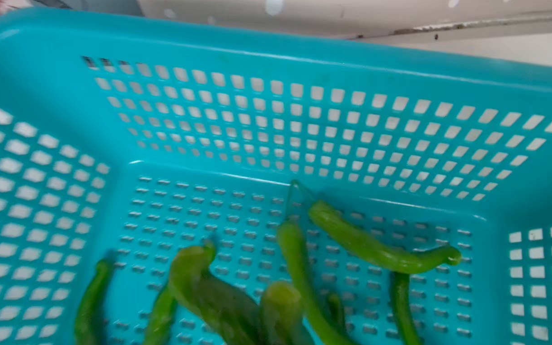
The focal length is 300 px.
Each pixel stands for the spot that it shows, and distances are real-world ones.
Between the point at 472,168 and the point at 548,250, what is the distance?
6.2cm

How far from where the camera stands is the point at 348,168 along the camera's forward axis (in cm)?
20.5

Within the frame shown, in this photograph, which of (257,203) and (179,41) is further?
(257,203)

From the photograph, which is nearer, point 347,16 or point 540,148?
point 540,148

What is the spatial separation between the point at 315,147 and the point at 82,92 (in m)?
0.146

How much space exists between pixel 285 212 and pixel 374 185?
0.067 m

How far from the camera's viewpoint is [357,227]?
220 millimetres

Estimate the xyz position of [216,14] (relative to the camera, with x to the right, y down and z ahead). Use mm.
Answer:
(-53, -129, 282)

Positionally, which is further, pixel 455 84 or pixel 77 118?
pixel 77 118

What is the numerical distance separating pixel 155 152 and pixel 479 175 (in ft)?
0.731

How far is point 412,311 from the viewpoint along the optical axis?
0.197 metres

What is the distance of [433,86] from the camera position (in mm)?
143

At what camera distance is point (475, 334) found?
0.623 ft

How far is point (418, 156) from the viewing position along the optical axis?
183mm

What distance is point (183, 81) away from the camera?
17.3 centimetres

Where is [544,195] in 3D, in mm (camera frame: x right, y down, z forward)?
(160, 13, 177)

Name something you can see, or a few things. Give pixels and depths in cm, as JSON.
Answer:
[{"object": "dozen loose peppers", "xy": [383, 250], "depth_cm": 19.3}]

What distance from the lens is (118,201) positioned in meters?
0.234
